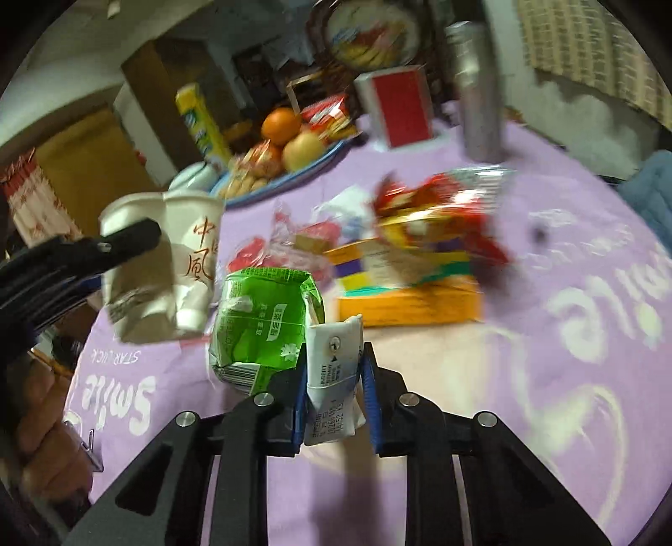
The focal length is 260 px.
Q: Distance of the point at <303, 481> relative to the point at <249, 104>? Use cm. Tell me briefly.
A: Roughly 477.8cm in a straight line.
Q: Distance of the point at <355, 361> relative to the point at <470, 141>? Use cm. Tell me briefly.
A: Roughly 35.3cm in a straight line.
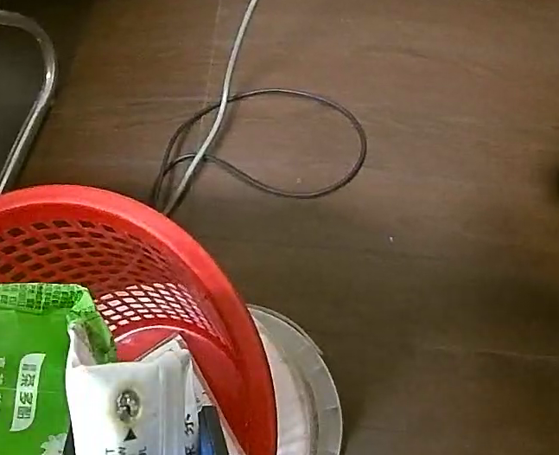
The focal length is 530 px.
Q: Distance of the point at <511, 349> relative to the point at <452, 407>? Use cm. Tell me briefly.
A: Roughly 9.8cm in a straight line.
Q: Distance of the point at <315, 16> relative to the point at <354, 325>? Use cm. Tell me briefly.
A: Roughly 44.1cm in a straight line.
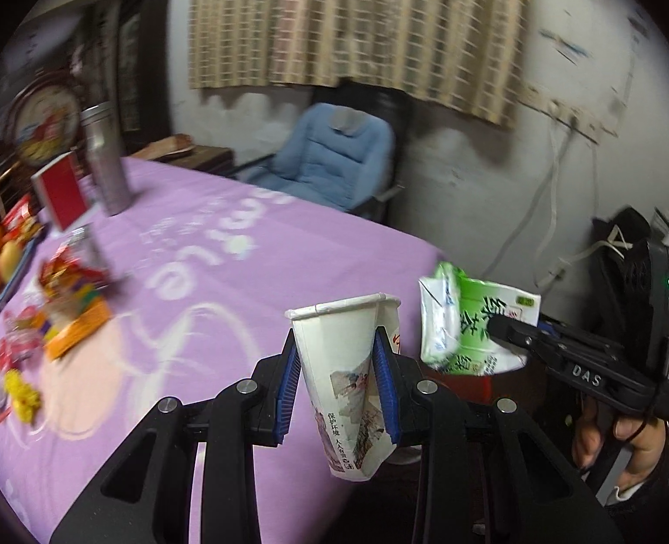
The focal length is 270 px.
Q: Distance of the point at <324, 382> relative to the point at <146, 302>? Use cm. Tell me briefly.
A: Roughly 24.7cm in a straight line.
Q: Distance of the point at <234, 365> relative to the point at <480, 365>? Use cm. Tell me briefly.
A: Roughly 20.2cm in a straight line.
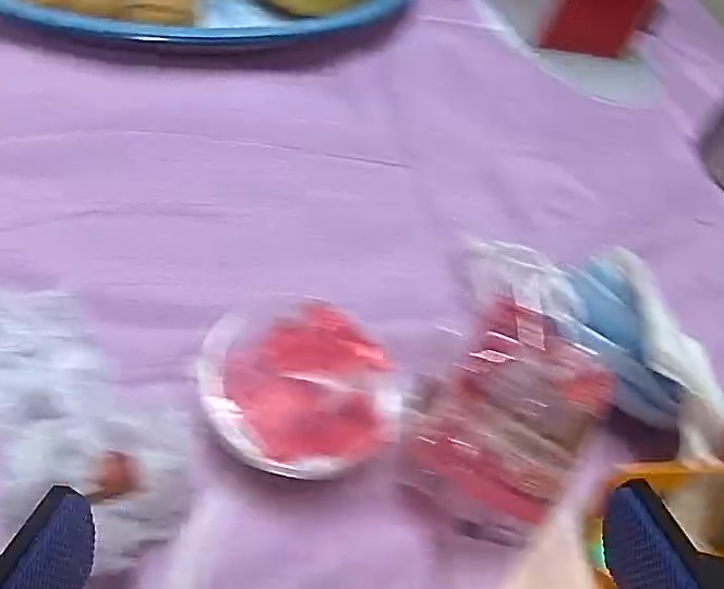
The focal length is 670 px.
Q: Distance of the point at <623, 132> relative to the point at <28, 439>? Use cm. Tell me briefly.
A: Roughly 37.1cm in a straight line.
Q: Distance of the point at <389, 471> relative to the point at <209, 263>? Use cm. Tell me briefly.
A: Roughly 9.9cm in a straight line.
